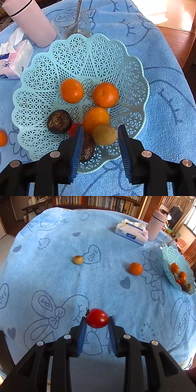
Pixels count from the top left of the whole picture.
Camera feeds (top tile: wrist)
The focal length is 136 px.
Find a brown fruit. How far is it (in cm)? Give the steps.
Position in the image: (105, 134)
Edge pixels: (103, 124), (106, 146)
Span in pixels = √((106 - 103)² + (146 - 124)²) = 22 px
Physical span ≈ 2.8 cm
Distance from the camera = focal length × physical span / span in pixels = 136 × 2.8 / 22 = 17.3 cm
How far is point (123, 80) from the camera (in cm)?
20.5
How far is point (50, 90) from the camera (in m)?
0.246
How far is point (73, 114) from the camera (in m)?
0.225
